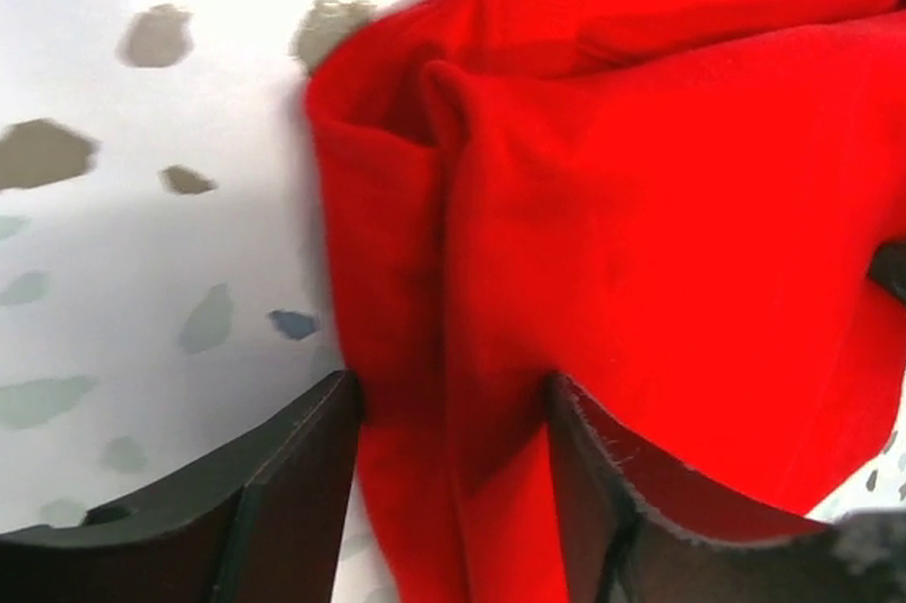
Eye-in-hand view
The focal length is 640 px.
Q: Tell me how far the end effector's fingertips are from the red cloth seen at (622, 171). A rough figure will do. Spell it out.
A: six centimetres
